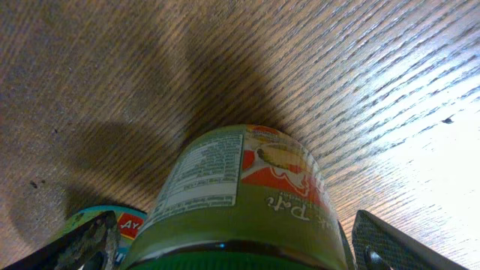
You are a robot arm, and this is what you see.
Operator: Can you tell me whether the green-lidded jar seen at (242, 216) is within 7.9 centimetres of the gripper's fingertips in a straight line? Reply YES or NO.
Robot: YES
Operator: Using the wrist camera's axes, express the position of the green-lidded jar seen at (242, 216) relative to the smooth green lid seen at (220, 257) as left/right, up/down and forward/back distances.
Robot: right by 0.4 centimetres, up by 0.5 centimetres and forward by 0.8 centimetres
